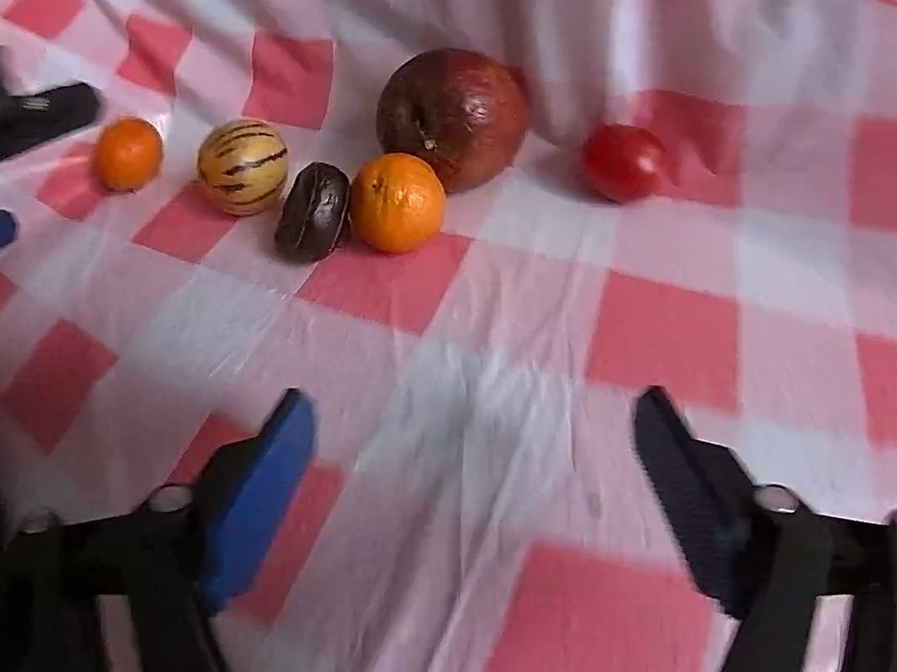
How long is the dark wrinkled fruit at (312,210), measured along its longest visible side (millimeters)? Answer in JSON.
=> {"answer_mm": 41}
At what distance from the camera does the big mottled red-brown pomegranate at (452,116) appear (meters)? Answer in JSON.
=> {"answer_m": 0.198}
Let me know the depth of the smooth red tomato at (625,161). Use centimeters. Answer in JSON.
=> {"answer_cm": 21.4}
